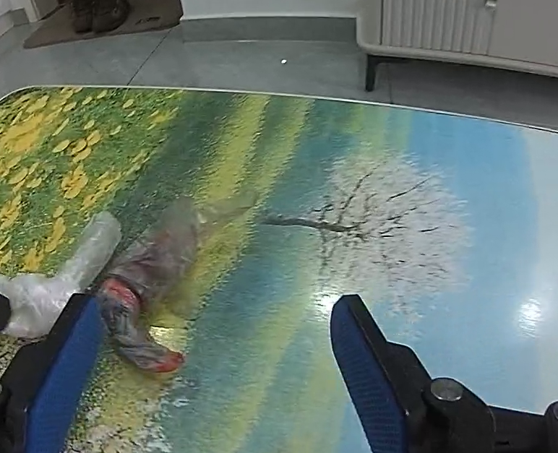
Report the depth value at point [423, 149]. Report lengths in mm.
291

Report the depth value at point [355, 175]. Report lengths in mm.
279

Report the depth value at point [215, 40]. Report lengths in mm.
1423

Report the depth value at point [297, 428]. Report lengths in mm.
181

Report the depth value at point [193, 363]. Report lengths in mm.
204

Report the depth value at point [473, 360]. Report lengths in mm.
195

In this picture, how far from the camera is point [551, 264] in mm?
223

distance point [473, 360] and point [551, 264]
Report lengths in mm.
81

